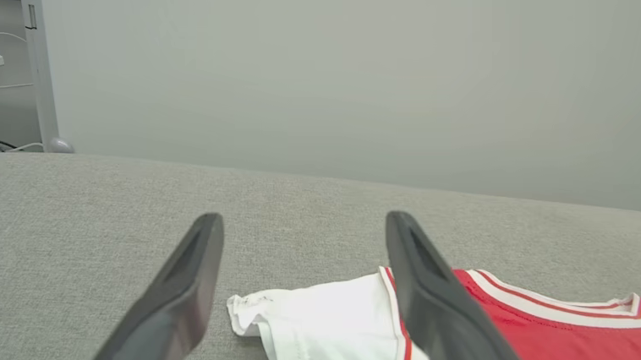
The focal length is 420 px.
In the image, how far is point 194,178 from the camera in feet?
1.377

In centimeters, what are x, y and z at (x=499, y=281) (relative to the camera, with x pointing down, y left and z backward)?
(8.2, -14.4, -34.1)

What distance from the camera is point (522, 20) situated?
2.110 ft

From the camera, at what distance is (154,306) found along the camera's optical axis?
2.86 inches

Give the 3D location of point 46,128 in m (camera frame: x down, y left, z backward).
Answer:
(-0.087, 0.456, -0.653)

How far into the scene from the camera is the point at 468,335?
0.072 m

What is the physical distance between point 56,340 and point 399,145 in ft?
1.980

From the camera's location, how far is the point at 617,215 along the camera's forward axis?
572mm

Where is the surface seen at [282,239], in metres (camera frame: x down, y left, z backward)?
(0.051, 0.032, -0.352)

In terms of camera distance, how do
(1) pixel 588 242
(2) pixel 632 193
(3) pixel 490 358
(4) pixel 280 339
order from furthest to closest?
(2) pixel 632 193
(1) pixel 588 242
(4) pixel 280 339
(3) pixel 490 358

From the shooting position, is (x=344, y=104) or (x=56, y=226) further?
(x=344, y=104)

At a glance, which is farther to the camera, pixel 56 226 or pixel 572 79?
pixel 572 79

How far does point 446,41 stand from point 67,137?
0.632m

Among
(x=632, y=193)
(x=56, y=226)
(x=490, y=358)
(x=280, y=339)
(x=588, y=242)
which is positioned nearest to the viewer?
(x=490, y=358)

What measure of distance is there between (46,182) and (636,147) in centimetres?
93.0

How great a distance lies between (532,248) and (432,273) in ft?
1.280

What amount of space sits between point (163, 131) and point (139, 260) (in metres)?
0.427

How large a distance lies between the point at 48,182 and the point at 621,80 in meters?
0.839

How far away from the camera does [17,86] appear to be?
1441 mm

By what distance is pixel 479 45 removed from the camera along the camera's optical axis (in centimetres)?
65.6

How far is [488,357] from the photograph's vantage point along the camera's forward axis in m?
0.067

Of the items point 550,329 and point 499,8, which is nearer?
point 550,329

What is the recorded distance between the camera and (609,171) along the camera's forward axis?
31.61 inches
